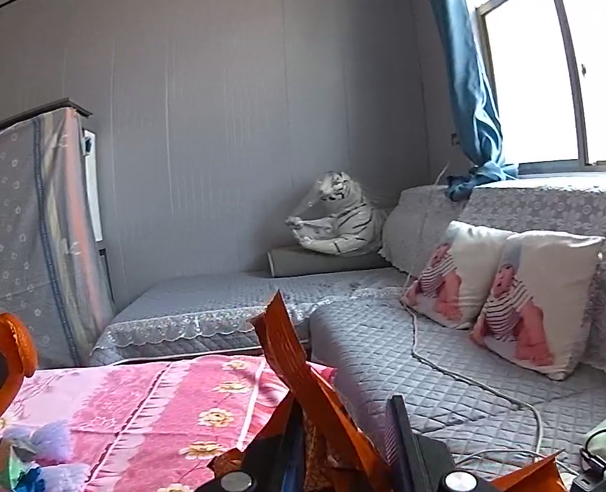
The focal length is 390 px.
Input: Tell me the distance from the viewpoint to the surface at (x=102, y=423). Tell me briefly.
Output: The surface at (x=102, y=423) sits about 50 cm away.
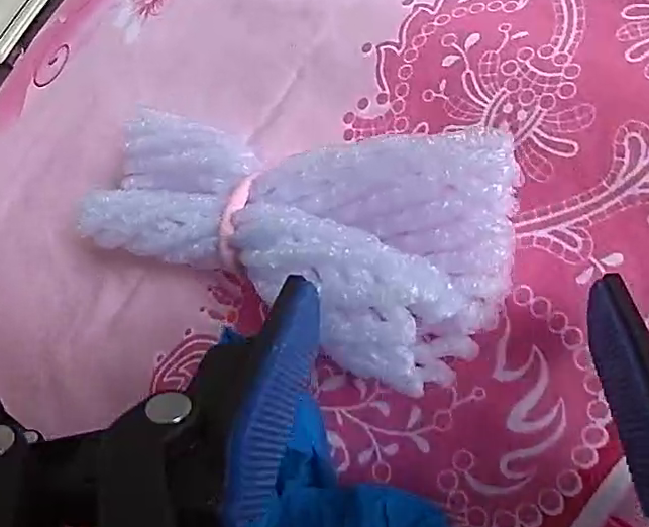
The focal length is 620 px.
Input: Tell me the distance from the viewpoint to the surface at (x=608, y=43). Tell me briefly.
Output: The surface at (x=608, y=43) sits about 15 cm away.
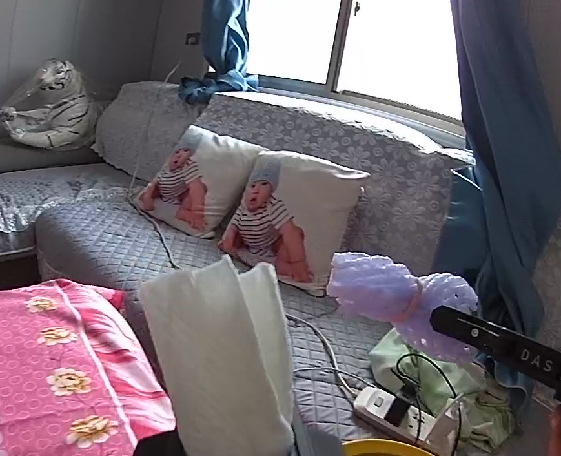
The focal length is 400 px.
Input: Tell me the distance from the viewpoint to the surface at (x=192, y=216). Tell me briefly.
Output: The surface at (x=192, y=216) sits about 129 cm away.
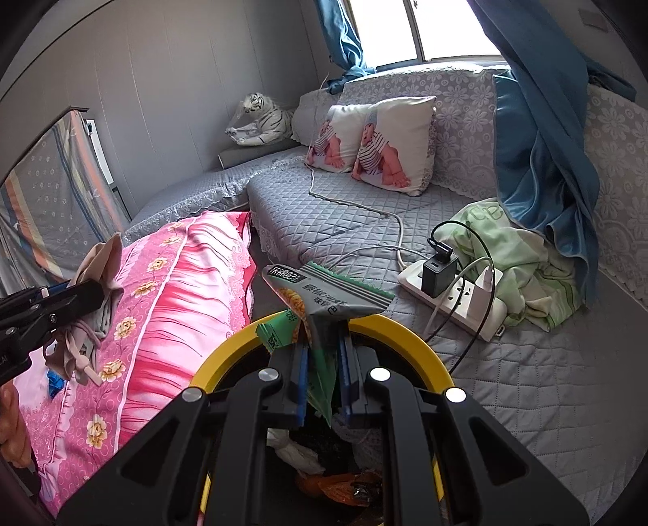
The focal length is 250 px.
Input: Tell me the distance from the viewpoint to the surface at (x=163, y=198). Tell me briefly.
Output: The surface at (x=163, y=198) sits about 161 cm away.
